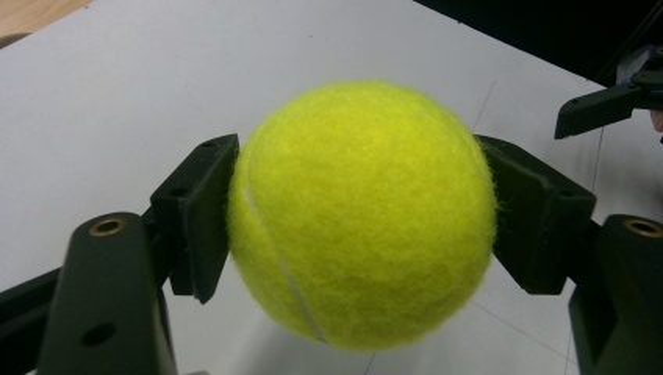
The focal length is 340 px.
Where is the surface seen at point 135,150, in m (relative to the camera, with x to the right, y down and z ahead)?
(-0.117, -0.022, 0.202)

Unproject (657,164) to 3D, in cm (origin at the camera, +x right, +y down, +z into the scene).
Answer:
(25.8, -1.8, 26.7)

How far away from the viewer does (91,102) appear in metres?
0.21

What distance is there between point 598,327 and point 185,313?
159 mm

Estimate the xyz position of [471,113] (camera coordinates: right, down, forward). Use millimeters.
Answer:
(110, -58, 265)

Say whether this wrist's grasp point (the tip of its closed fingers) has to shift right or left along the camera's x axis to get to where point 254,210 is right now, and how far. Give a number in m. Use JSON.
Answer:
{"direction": "left", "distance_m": 0.023}

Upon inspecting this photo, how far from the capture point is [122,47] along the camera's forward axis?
0.794 feet

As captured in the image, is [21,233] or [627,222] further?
[21,233]

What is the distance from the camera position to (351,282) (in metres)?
0.07

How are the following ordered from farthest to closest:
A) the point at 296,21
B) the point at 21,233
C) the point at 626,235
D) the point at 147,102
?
the point at 296,21
the point at 147,102
the point at 21,233
the point at 626,235

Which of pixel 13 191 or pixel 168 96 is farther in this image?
pixel 168 96

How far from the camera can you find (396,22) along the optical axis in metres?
0.31

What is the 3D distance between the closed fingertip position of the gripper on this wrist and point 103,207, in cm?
14.8

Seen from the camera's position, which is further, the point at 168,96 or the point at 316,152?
the point at 168,96

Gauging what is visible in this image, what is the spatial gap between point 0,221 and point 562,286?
240mm

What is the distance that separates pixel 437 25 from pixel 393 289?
1.023ft

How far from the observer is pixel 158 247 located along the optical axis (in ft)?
0.25

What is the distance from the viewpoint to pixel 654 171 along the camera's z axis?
0.861 ft

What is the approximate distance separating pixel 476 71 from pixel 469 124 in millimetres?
66

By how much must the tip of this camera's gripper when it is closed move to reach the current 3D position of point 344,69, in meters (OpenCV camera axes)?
(0.006, -0.088, 0.160)

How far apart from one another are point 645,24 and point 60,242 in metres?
0.94

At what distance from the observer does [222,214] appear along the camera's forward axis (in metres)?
0.09

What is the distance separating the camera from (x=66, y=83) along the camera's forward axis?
21.9 centimetres

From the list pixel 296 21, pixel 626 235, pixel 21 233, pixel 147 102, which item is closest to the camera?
pixel 626 235

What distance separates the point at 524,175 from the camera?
0.09 m

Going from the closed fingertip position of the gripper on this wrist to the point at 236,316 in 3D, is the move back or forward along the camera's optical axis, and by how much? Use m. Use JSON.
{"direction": "forward", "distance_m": 0.058}

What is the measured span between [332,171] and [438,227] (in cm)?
2.6
